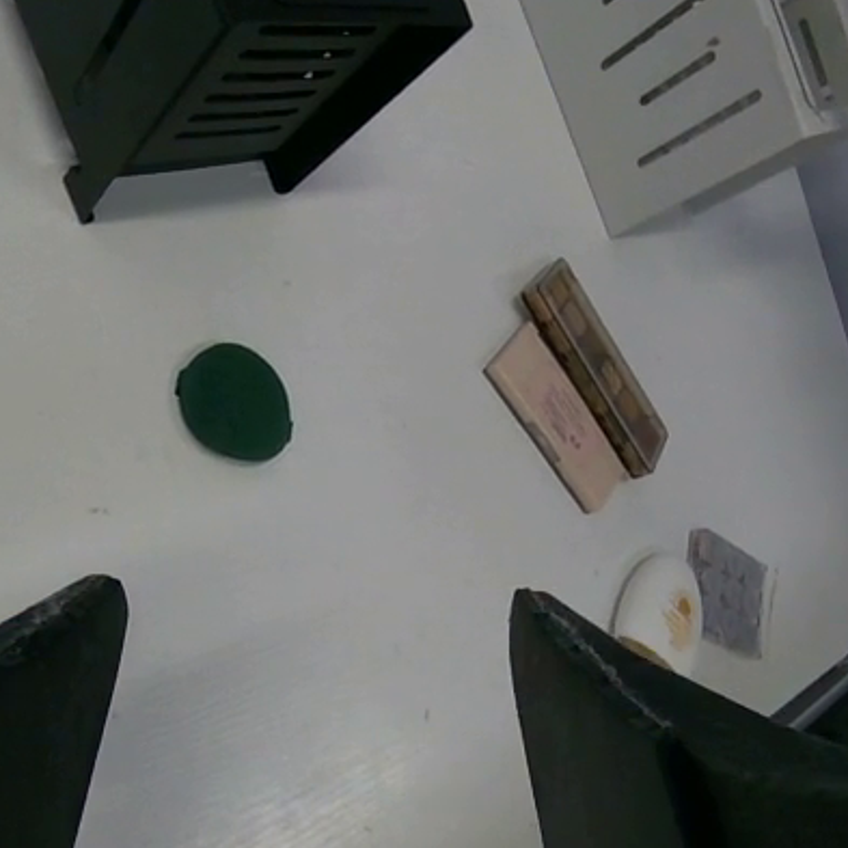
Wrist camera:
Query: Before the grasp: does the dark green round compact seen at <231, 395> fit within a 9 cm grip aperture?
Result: Yes.
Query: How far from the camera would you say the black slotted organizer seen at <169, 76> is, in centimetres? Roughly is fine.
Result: 26 cm.
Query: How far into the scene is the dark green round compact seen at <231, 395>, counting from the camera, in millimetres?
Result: 359 mm.
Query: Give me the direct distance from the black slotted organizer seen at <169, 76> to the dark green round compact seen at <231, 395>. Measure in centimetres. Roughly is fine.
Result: 13 cm.
